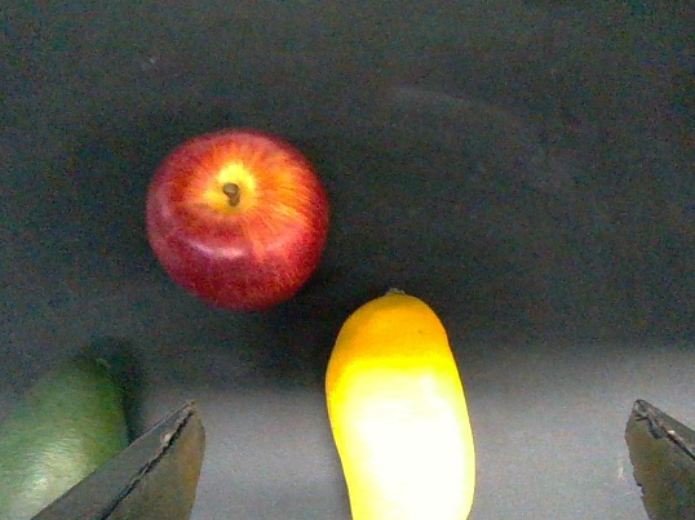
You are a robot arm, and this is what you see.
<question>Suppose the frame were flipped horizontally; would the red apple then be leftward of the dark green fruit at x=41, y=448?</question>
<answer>Yes</answer>
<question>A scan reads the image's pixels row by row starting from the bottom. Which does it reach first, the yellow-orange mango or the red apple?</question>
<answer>The yellow-orange mango</answer>
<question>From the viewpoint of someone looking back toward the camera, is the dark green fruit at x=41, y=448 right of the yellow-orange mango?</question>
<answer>Yes</answer>
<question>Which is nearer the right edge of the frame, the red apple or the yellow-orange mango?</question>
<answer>The yellow-orange mango</answer>
